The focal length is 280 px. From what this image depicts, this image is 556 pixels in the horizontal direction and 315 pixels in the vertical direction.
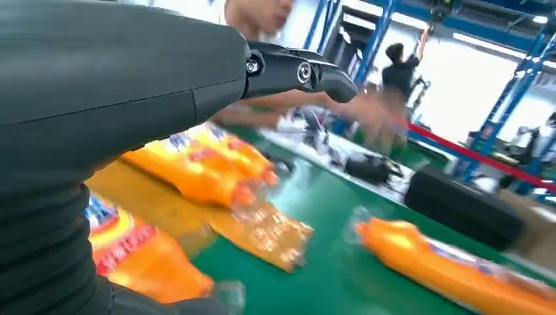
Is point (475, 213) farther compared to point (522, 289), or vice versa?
point (475, 213)

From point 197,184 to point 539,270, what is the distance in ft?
2.451

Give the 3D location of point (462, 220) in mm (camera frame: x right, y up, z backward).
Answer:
(388, -132, -597)

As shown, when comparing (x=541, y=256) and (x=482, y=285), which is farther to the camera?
(x=541, y=256)

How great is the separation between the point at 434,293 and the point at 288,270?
0.218m

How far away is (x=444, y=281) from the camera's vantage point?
13.85 inches

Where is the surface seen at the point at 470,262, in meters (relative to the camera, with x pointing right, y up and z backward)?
(0.250, -0.138, -0.369)

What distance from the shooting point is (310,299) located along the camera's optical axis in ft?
1.023

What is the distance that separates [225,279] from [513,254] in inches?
26.28

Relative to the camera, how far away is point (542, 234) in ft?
1.976

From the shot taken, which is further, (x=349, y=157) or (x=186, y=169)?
(x=349, y=157)

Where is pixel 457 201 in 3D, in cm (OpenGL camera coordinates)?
(38.3, -9.3, -60.5)

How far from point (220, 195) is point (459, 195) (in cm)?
52.4

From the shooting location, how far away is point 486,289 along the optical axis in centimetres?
34.2

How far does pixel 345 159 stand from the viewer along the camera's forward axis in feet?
2.525

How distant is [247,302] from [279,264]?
70mm

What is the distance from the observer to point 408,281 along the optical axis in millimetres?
396

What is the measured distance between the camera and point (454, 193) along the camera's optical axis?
2.015ft

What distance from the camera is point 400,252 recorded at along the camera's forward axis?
0.376 metres

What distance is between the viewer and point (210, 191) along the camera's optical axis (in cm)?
38.0

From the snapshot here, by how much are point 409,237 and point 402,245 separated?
18 millimetres
